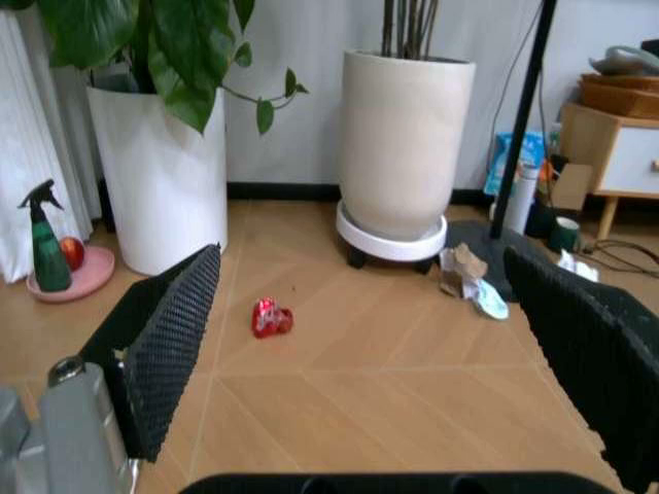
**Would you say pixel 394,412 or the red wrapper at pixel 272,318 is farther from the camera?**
the red wrapper at pixel 272,318

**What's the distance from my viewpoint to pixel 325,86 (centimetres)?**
138.4 centimetres

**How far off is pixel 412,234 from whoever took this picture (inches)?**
41.7 inches

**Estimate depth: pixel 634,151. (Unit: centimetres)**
124.6 centimetres

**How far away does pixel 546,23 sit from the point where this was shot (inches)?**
37.9 inches

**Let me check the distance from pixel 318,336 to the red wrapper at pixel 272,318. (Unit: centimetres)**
12.8 centimetres

